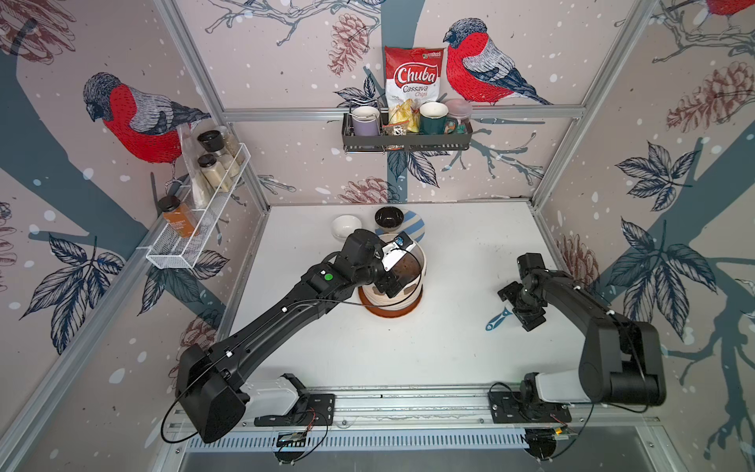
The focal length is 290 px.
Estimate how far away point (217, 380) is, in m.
0.389
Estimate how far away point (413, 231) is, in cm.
114.3
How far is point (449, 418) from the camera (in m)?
0.734
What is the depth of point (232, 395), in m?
0.399
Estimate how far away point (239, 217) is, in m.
1.102
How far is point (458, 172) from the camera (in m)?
1.197
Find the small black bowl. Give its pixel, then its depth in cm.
(389, 217), 113.7 cm
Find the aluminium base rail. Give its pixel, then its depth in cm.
(407, 406), 75.8 cm
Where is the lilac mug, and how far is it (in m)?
(366, 118), 0.800 m
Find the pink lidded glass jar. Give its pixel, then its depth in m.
(462, 115), 0.850 m
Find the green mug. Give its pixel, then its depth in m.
(431, 119), 0.811 m
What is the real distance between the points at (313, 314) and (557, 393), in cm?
50.9
